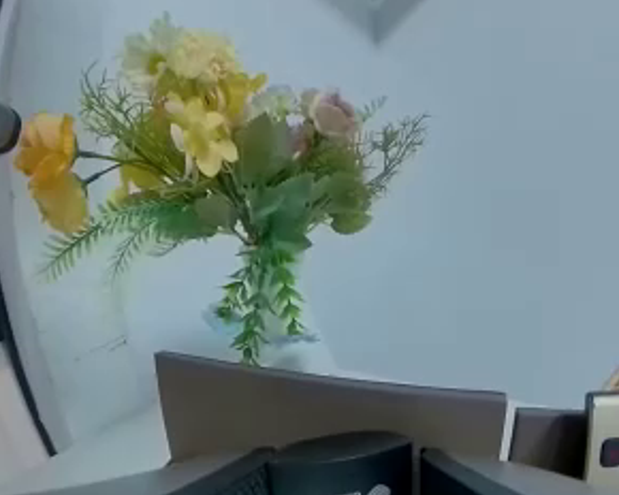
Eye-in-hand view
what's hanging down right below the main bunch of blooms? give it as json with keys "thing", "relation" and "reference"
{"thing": "trailing green leaves", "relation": "below", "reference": "flowers"}
Not the pixel distance, the real one: how far is the container at (310, 408) from pixel (62, 338)? Roughly is fine. Spell it out.
Thirteen inches
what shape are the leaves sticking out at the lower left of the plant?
long and feathery, like fern fronds
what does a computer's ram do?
holds data temporarily while programs use it
Of pixel (252, 161) and pixel (381, 444), which one is farther from the camera?
Pixel (252, 161)
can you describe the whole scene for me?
a bunch of yellow, orange and pale pink flowers with lots of greenery stands against a pale bluish-white wall. in front of it there's a plain grey-brown panel, with dark gripper parts along the bottom edge. part of a light-coloured object with a dark spot shows at the lower right.
Does the container at (310, 408) appear deeper in the image than pixel (62, 338)?
No
From the camera's viewpoint, is pixel (400, 65) closer in than pixel (193, 438)?
No
